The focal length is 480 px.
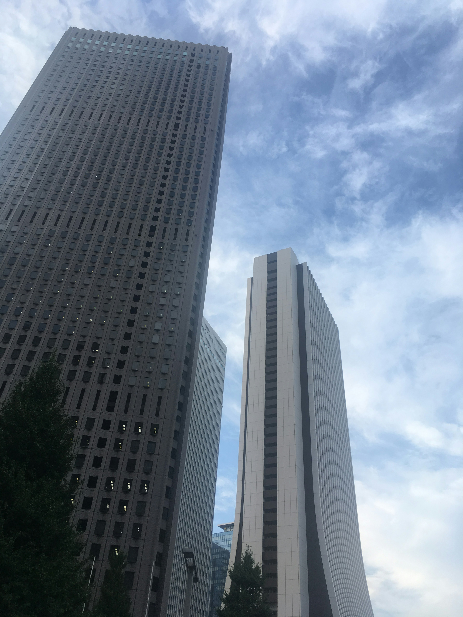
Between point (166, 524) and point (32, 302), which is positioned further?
point (32, 302)

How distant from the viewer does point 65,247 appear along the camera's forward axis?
246 feet

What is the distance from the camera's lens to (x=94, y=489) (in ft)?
179

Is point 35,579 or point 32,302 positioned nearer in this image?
point 35,579

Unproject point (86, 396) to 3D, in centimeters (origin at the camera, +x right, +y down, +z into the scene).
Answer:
(-1831, 1121, 6100)

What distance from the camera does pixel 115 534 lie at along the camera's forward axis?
5225 cm

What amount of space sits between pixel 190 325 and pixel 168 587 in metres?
33.5

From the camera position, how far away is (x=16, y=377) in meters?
60.7

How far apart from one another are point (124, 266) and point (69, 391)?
874 inches

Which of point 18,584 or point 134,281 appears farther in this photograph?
point 134,281

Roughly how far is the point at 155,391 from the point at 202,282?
68.5ft

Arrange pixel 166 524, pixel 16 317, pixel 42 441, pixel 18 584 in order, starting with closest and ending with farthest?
1. pixel 18 584
2. pixel 42 441
3. pixel 166 524
4. pixel 16 317

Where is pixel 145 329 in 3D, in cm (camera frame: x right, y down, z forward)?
(-1218, 297, 6825)

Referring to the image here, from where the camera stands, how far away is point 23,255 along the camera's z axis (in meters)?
73.0

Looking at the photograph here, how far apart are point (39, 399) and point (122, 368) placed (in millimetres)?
38776

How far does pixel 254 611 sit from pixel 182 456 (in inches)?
738

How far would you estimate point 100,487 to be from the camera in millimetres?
54781

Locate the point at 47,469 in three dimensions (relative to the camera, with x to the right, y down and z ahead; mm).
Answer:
(-9313, 8125, 24328)

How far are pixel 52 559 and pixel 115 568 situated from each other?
24672 millimetres

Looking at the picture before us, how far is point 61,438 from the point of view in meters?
25.0

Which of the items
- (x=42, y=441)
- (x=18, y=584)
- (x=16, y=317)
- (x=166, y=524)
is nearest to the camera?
(x=18, y=584)

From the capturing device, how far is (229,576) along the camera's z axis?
57.1m

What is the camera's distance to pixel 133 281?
240ft
